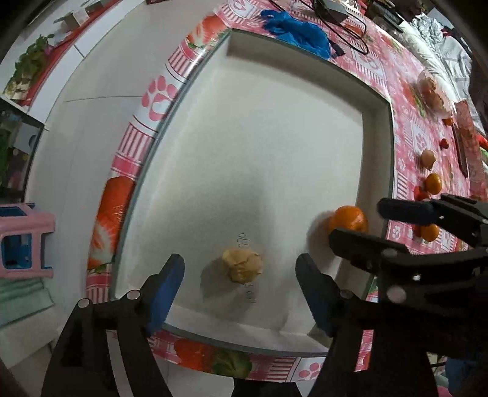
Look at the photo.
Question: Using pixel coordinates with the origin at the top-left corner, does the tan wrinkled fruit at x=242, y=265 have a smaller x value than the orange at x=348, y=219?
Answer: yes

Question: If the photo were cut along a vertical line running between the orange at x=348, y=219 and the tan wrinkled fruit at x=242, y=265, which piece would hold the tan wrinkled fruit at x=242, y=265, the right or left one?
Answer: left

